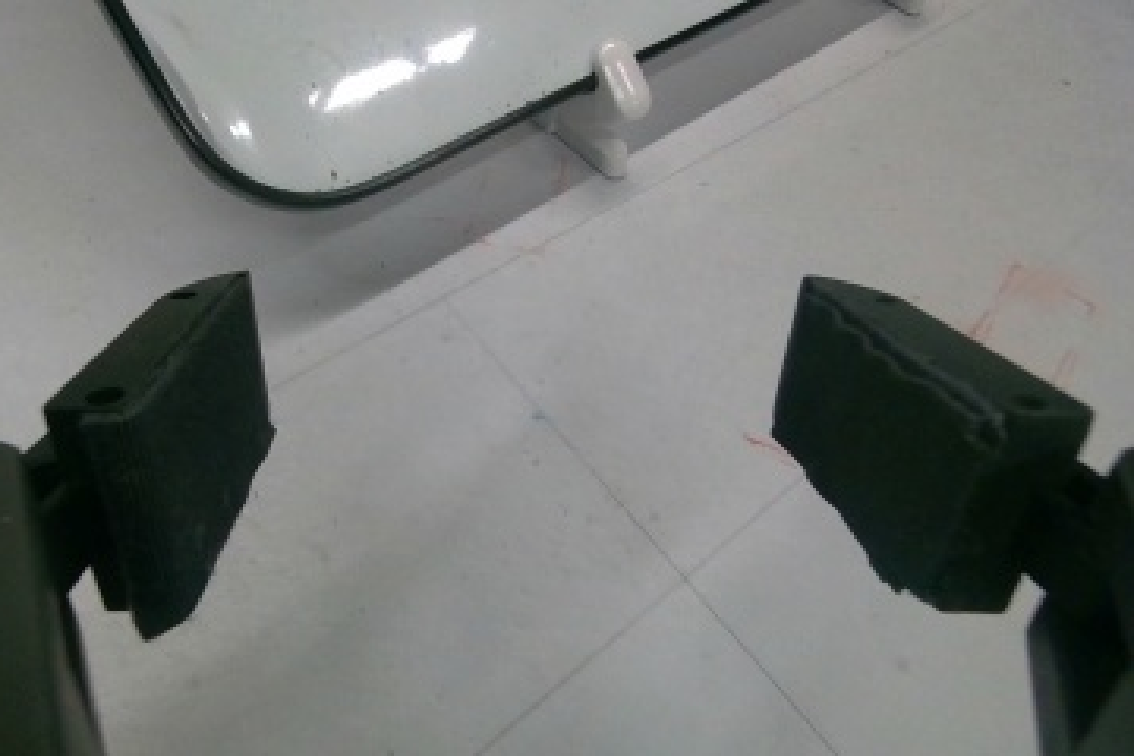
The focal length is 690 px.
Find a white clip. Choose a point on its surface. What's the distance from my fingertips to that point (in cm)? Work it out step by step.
Where the fingertips would meet: at (512, 349), depth ≈ 10.8 cm
White clip: at (581, 121), depth ≈ 20.8 cm
Ahead = object depth − fingertip depth = 20.8 − 10.8 = 10.0 cm
Right of the fingertips ≈ 2.5 cm
Down from the fingertips ≈ -7.4 cm
Distance = √(ahead² + right² + down²) = √(10.0² + 2.5² + (-7.4)²) = 12.7 cm
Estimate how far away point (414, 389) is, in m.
0.172
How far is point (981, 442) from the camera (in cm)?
6.9
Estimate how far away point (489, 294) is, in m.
0.189
